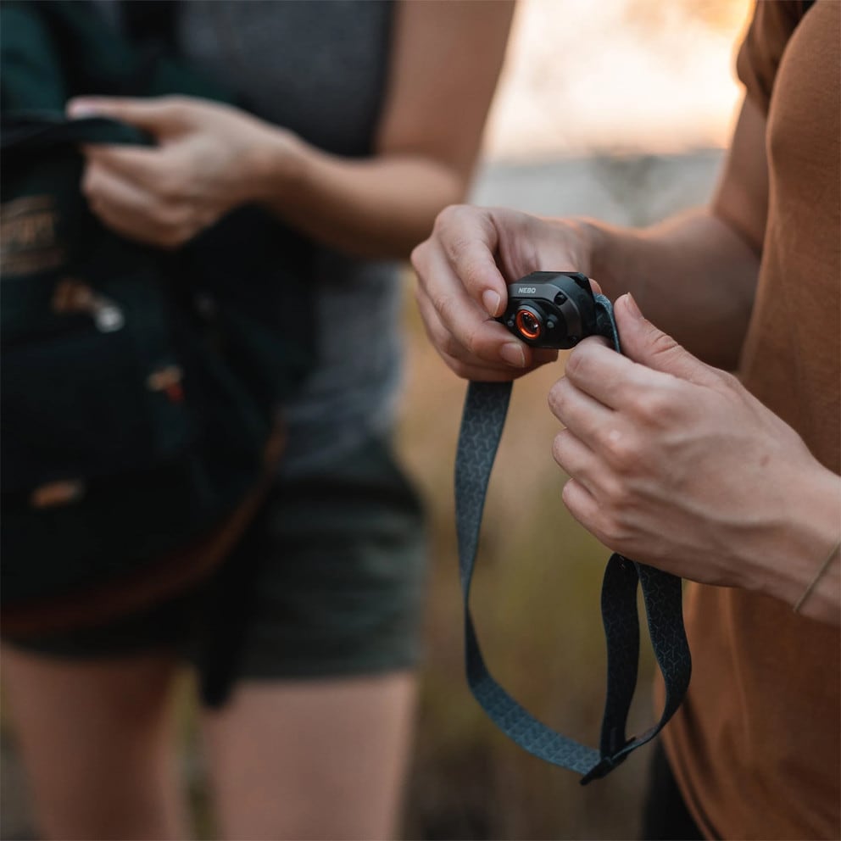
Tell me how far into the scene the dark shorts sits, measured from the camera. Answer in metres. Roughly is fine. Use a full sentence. From the viewpoint of this photo, the dark shorts are 1.30m away.
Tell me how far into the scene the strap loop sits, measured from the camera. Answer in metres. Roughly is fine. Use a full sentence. From the viewpoint of this photo, the strap loop is 0.91m away.
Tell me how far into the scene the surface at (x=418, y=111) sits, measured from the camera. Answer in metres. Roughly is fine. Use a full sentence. From the viewpoint of this photo, the surface at (x=418, y=111) is 1.28m away.
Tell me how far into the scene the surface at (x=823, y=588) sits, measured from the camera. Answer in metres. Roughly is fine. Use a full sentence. From the viewpoint of this photo, the surface at (x=823, y=588) is 0.81m away.
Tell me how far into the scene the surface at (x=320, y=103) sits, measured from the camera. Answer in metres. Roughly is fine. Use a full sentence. From the viewpoint of this photo, the surface at (x=320, y=103) is 1.28m away.
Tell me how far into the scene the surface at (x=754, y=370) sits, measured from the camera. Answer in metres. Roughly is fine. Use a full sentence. From the viewpoint of this photo, the surface at (x=754, y=370) is 0.98m away.
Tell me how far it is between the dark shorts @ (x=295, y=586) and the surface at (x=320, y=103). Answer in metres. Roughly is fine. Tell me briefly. Straight-line distance, the dark shorts @ (x=295, y=586) to the surface at (x=320, y=103): 0.40m.
